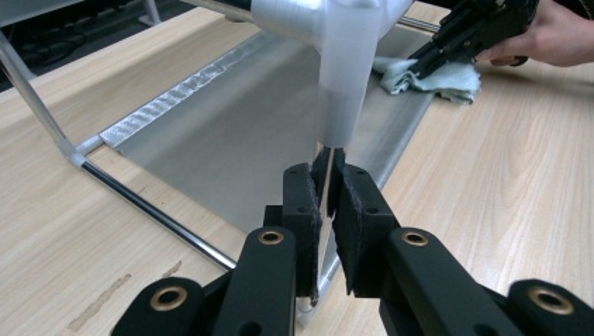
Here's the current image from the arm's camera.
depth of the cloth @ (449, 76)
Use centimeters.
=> 36.7 cm.
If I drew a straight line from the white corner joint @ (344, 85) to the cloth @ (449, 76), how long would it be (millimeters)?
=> 351 mm.
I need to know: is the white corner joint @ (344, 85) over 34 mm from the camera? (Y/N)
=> Y.
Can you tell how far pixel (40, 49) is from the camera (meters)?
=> 1.615 m.
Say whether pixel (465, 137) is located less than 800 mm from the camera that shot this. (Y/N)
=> Y.
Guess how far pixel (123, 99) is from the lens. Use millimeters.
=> 363 mm.
